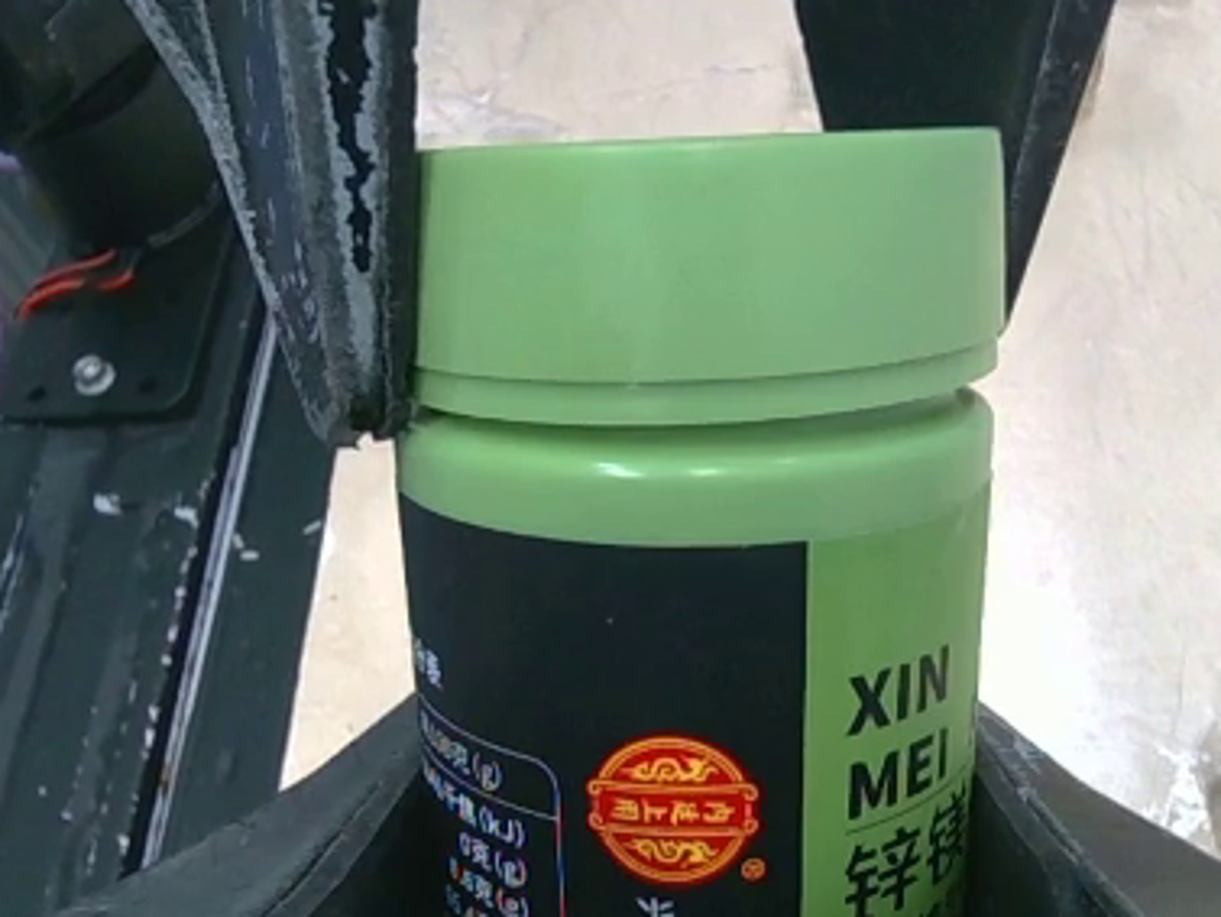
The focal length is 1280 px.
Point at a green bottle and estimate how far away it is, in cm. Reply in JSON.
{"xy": [701, 445], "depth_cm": 8.4}
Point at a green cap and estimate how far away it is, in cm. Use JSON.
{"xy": [759, 277], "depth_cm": 8.0}
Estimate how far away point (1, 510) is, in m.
0.42
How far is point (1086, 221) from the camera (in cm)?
44.2
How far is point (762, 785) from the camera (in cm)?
9.1
